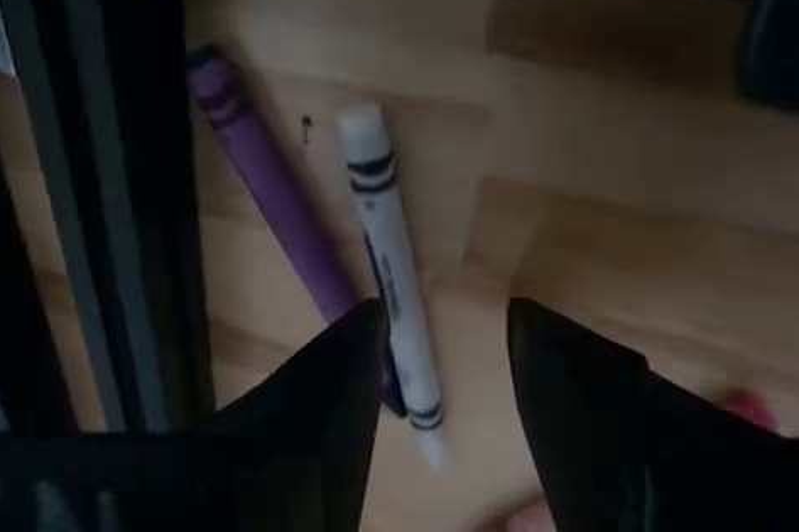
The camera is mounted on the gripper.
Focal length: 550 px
Q1. gripper needs to avoid the white wax crayon at <389, 286> — move left or right?
A1. Right.

Q2. If the camera stays put, does the purple wax crayon at <276, 218> need to go right or left to end up horizontally centred?
A2. Right.

Q3. Gripper should avoid the purple wax crayon at <276, 218>. Up or down in the image?
A3. Down.

